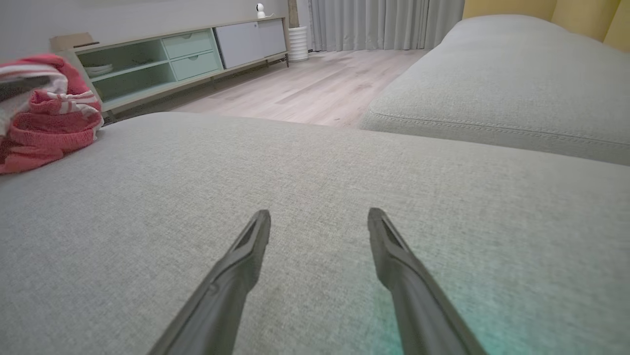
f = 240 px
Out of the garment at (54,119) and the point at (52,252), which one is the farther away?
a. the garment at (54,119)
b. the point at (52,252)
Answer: a
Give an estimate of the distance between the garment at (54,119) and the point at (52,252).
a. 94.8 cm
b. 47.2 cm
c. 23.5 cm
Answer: c
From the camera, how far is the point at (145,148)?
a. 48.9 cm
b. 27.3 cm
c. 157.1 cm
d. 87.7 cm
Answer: b
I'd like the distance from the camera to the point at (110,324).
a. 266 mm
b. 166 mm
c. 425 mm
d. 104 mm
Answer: d
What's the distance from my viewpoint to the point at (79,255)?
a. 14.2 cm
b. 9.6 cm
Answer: a
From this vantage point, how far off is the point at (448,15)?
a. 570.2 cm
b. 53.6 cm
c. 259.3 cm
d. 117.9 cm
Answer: c
